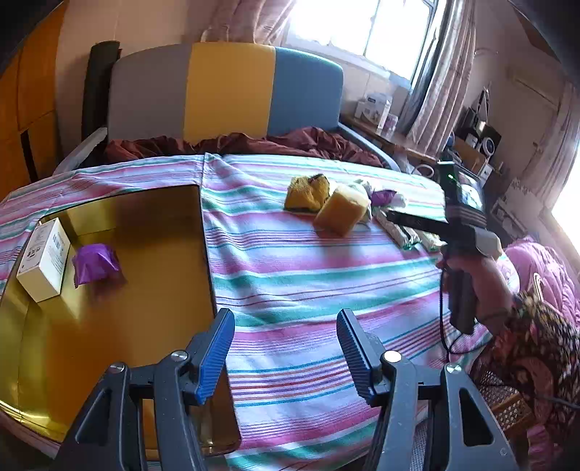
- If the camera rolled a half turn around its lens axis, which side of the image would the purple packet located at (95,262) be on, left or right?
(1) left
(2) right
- 2
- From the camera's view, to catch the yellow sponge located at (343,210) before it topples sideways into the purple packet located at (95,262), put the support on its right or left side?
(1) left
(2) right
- 1
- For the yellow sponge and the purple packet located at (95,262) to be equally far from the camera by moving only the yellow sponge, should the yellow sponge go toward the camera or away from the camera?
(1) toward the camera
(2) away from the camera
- 1
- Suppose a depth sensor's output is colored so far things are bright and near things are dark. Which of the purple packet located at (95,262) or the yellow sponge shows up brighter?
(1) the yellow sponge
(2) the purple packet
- 1
